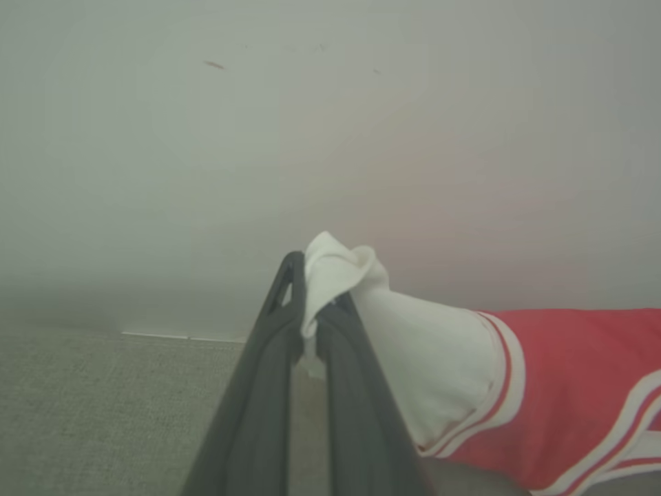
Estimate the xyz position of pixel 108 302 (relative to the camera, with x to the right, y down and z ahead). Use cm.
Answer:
(-24.1, 5.9, 35.6)

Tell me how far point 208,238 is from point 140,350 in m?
0.14

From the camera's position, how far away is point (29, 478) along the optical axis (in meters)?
0.16

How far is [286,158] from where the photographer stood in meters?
0.30

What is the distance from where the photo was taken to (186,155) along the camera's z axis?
297 mm

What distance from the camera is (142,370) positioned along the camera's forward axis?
8.76 inches

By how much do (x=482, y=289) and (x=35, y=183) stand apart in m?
0.48

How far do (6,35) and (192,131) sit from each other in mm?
159

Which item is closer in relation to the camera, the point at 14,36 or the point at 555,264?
the point at 14,36

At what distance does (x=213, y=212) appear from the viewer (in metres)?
0.33

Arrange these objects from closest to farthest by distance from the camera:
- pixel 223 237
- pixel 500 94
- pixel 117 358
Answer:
pixel 117 358, pixel 500 94, pixel 223 237

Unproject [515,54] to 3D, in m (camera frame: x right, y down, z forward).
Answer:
(0.137, -0.143, 0.243)

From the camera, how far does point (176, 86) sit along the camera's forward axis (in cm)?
26.1

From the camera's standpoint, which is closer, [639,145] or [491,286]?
[639,145]

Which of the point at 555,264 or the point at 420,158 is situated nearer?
the point at 420,158

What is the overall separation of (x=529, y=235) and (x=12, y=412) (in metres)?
0.43

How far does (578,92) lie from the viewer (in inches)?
10.11

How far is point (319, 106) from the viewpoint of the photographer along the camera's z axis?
10.59 inches

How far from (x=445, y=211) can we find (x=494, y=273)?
10.6 centimetres

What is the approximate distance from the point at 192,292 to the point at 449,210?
0.927ft

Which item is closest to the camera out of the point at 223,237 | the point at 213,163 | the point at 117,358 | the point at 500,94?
the point at 117,358

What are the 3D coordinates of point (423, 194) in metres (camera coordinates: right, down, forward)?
(0.087, -0.050, 0.316)

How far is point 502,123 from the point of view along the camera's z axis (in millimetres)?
273
